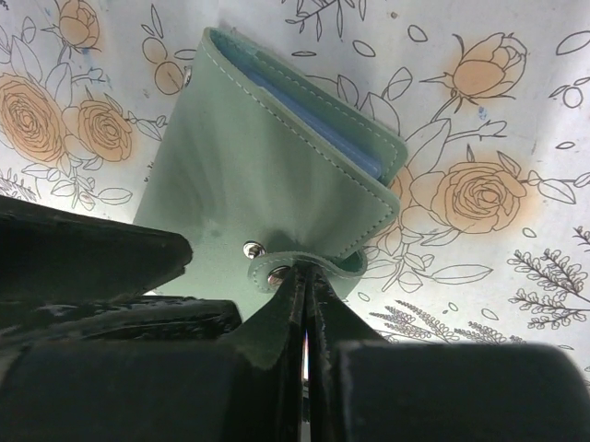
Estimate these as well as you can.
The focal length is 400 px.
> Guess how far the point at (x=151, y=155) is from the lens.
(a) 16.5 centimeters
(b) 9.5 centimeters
a
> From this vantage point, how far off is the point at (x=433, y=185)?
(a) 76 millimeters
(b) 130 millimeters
b
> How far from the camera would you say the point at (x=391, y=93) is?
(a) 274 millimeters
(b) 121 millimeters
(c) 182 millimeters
b
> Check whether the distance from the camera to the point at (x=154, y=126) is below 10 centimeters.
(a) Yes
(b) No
b
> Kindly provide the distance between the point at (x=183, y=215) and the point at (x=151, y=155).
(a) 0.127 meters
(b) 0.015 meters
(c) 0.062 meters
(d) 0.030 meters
d
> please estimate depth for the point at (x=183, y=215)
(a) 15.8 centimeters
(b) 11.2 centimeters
a
